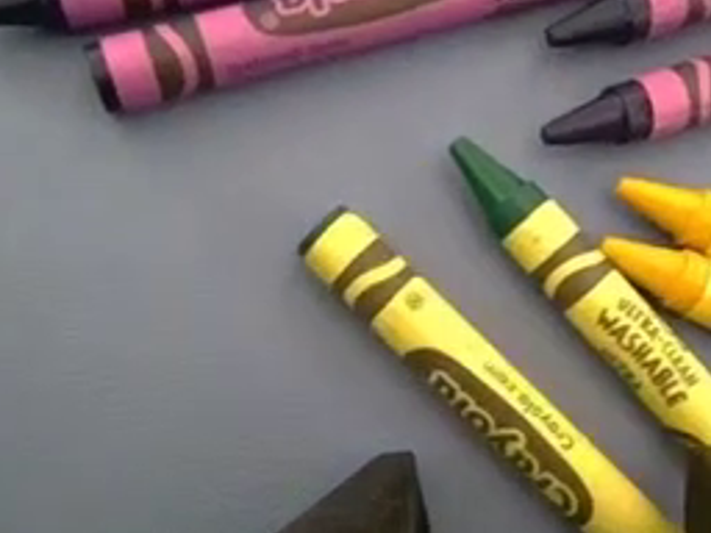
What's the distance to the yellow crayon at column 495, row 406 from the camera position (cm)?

10.5 centimeters.

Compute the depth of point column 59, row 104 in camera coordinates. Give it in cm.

11.6 centimeters.

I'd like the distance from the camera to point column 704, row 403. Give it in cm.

10.7 centimeters.

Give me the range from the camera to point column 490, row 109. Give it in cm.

11.9 centimeters.

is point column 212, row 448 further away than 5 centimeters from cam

Yes.

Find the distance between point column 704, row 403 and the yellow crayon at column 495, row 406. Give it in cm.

2.6 centimeters.

